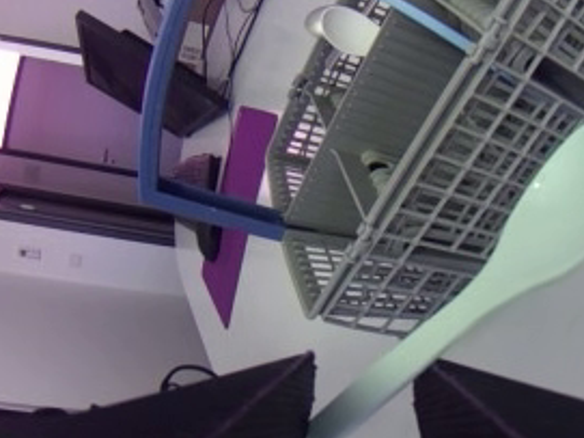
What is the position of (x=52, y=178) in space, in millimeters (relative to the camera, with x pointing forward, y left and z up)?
(4140, 2221, 384)

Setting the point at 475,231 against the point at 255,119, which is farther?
the point at 255,119

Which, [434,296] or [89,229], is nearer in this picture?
[434,296]

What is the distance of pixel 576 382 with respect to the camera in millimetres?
213

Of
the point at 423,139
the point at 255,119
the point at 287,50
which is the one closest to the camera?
the point at 423,139

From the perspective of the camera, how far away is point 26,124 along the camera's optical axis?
3.933m

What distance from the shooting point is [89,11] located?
96.00 inches

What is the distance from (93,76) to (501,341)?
53.19 inches

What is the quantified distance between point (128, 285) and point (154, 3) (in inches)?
75.41

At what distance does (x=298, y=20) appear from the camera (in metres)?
0.731

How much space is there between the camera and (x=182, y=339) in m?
2.627

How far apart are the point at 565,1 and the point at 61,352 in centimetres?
254.0

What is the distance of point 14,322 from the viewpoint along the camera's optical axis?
2282mm

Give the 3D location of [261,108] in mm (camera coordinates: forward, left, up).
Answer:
(815, 54, 185)

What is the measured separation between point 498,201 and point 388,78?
85mm

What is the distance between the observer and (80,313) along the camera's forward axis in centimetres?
255.6

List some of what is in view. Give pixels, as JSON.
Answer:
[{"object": "spoon", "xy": [567, 203]}]

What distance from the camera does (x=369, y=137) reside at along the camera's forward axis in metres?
0.264
